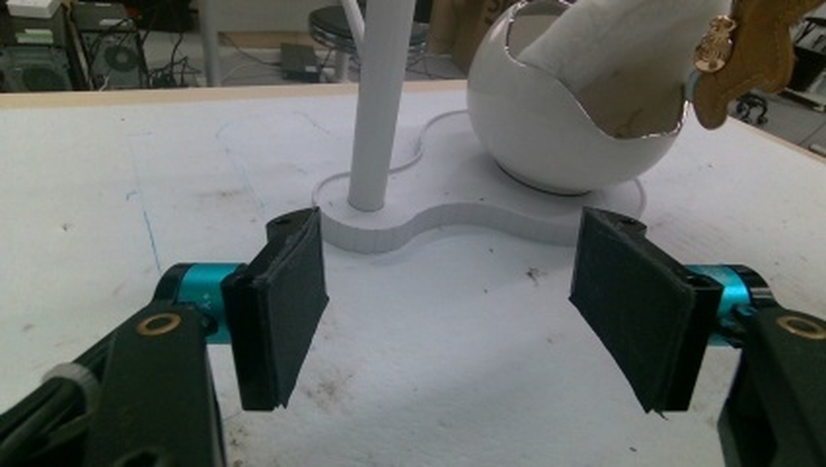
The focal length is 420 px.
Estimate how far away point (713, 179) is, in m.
0.389
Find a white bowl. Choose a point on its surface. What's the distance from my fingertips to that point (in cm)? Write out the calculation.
Where the fingertips would meet: pixel (449, 261), depth ≈ 11.4 cm
White bowl: pixel (552, 148), depth ≈ 23.9 cm
Ahead = object depth − fingertip depth = 23.9 − 11.4 = 12.5 cm
Right of the fingertips ≈ 6.9 cm
Down from the fingertips ≈ -5.6 cm
Straight-line distance = √(ahead² + right² + down²) = √(12.5² + 6.9² + (-5.6)²) = 15.3 cm
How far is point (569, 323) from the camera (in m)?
0.209
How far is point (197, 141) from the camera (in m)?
0.279
